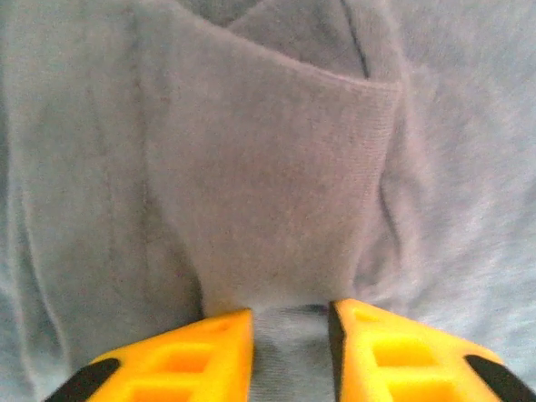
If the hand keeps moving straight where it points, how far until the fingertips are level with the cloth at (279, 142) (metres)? 0.01
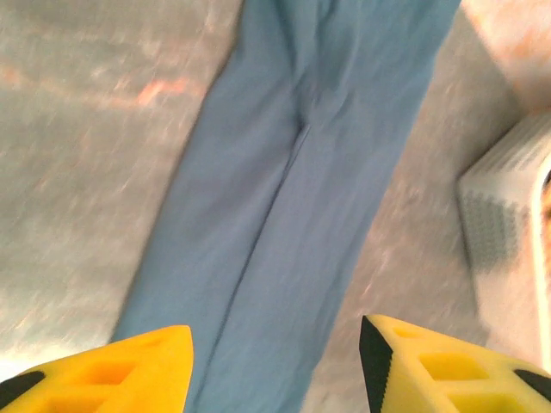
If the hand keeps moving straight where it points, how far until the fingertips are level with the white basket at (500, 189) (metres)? 0.28
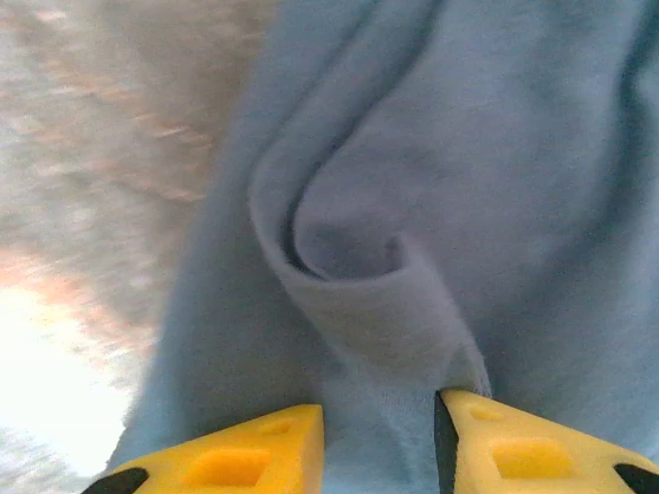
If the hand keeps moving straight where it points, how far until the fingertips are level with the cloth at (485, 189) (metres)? 0.02
